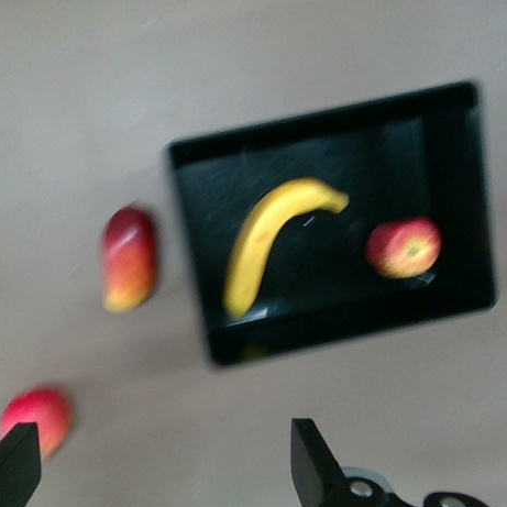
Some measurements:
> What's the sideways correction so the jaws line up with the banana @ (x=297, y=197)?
12.8 cm right.
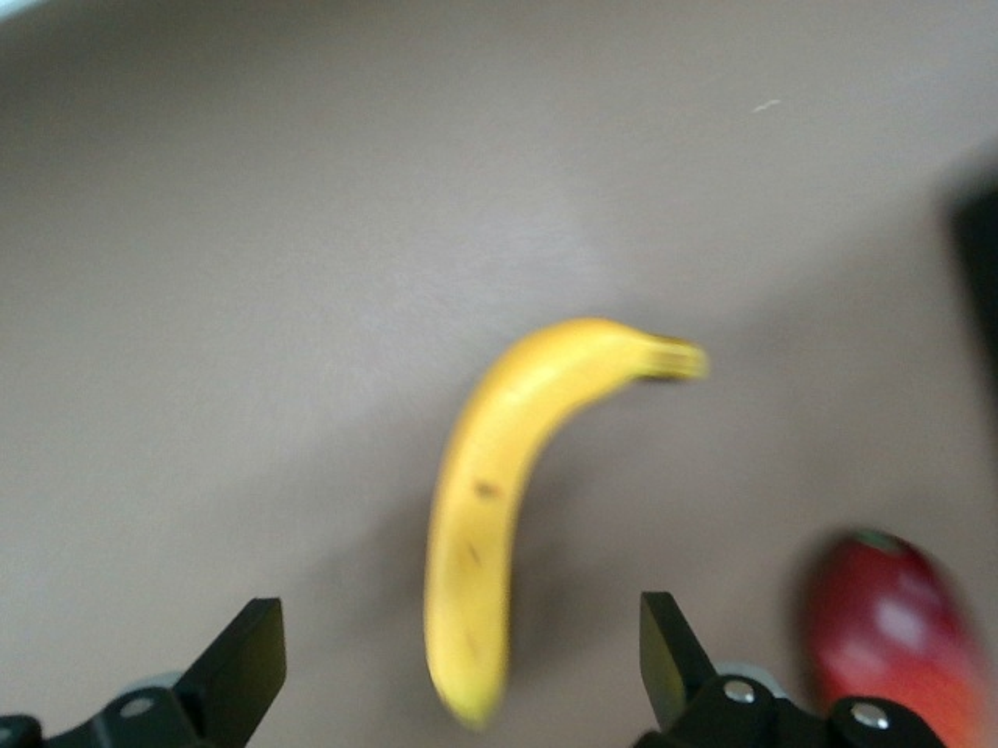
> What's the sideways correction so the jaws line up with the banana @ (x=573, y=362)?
3.9 cm right.
